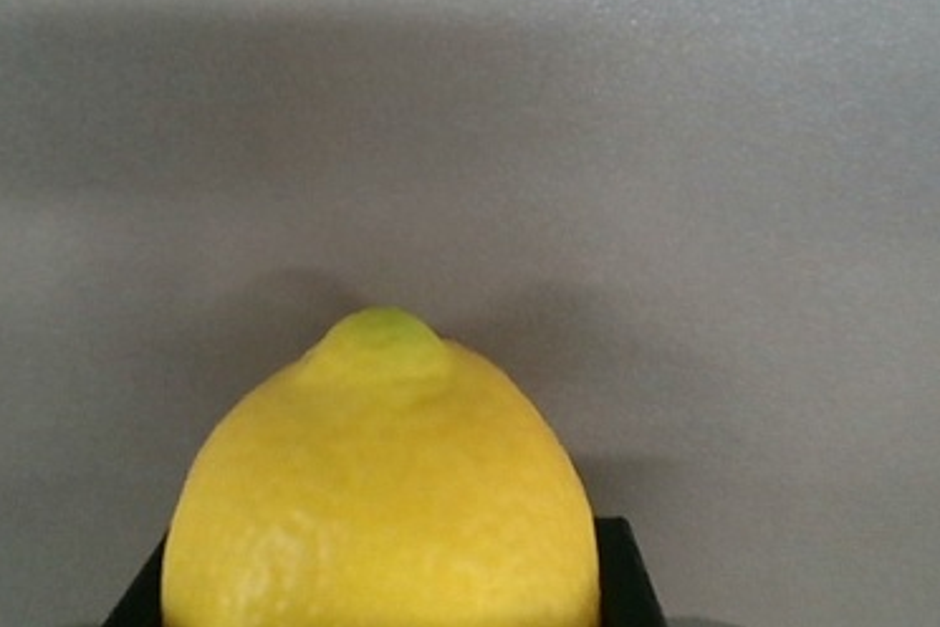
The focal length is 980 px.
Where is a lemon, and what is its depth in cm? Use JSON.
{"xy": [382, 580], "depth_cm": 12.1}
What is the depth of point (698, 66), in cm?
16.1
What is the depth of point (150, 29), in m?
0.160
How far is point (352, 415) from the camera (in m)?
0.138
